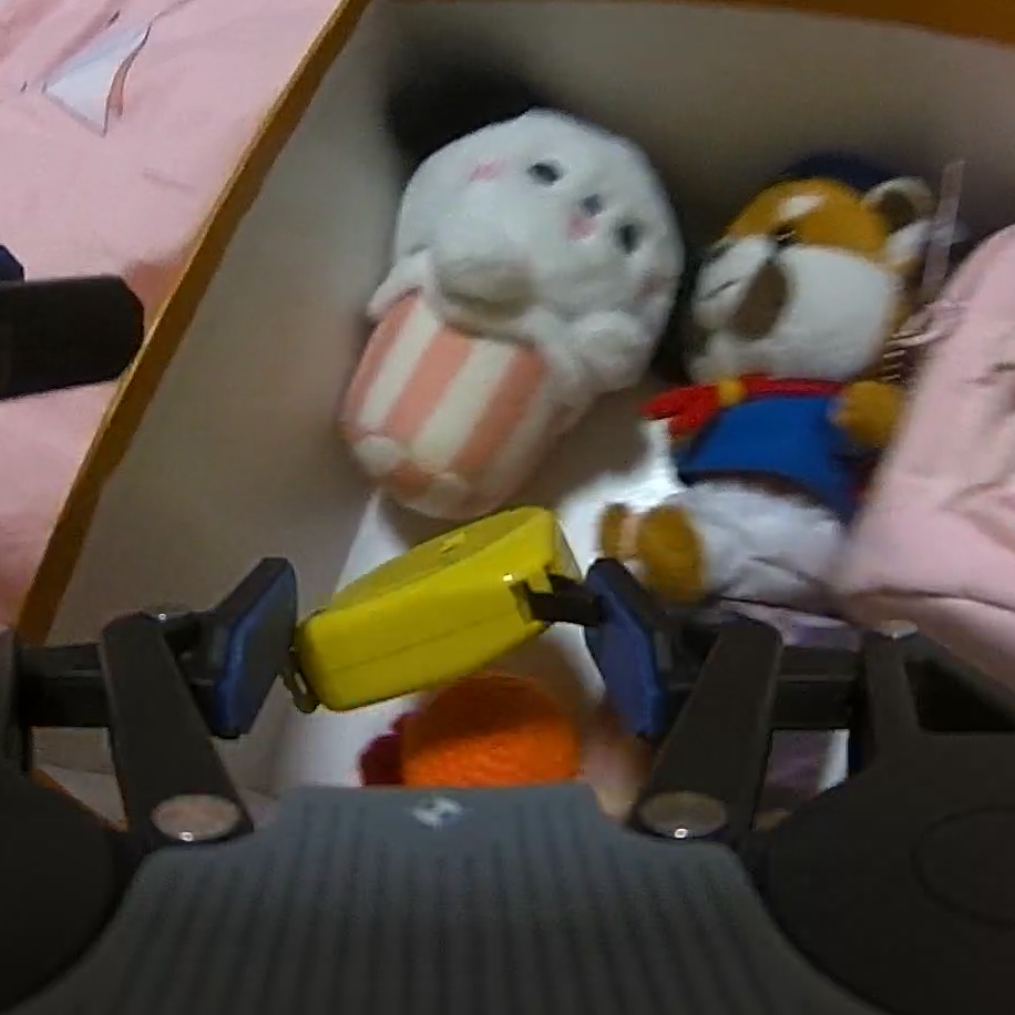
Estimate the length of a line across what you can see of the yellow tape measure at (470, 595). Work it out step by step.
Real span ≈ 4.9 cm
Endpoints: (305, 678), (567, 547)
Span in pixels = sqrt((567 - 305)^2 + (678 - 547)^2) = 293 px
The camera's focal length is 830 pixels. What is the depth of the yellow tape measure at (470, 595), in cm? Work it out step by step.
Depth = focal length * real span / span in pixels = 830 * 4.9 / 293 = 13.9 cm
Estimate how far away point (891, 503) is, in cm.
16.6
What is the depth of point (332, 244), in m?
0.22
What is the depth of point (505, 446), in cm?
21.5
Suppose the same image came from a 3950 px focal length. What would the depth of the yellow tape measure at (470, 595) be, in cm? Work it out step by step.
Depth = focal length * real span / span in pixels = 3950 * 4.9 / 293 = 66.1 cm
